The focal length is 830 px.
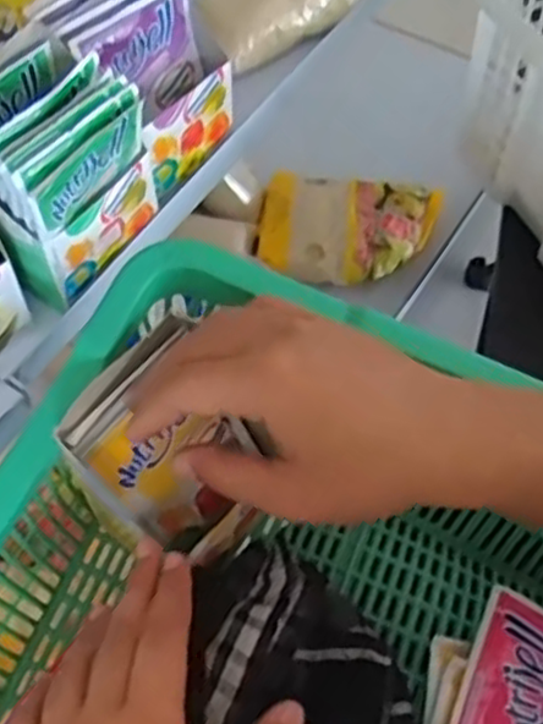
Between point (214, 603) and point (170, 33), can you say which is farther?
point (170, 33)

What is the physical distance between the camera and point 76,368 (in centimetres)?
37.6

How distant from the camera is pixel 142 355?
382 mm

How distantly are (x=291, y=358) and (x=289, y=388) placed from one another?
0.014 m

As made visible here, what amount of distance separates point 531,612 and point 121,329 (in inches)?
9.37

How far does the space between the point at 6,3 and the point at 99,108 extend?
5.96 inches

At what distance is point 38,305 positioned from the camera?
45.4 centimetres

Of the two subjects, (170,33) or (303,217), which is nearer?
(170,33)

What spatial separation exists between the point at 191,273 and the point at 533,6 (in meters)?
0.381

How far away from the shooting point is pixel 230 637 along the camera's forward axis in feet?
1.200

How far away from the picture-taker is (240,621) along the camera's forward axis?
37.1cm

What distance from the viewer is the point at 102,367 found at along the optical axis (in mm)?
377

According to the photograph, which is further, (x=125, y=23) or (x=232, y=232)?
(x=232, y=232)

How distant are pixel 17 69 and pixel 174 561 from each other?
259 mm

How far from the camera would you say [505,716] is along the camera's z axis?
387 mm

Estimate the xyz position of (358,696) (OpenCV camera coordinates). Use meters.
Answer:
(0.038, 0.147, 0.374)

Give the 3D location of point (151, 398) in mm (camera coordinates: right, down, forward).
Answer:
(-50, 15, 341)

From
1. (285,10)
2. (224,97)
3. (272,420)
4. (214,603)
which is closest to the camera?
(272,420)

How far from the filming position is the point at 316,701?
0.375 metres

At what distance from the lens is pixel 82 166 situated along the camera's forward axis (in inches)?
15.87

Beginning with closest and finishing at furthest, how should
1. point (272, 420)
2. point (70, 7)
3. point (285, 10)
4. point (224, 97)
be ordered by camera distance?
point (272, 420) < point (70, 7) < point (224, 97) < point (285, 10)

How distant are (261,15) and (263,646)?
1.273ft

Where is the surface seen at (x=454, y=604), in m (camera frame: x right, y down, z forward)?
(0.094, 0.126, 0.442)
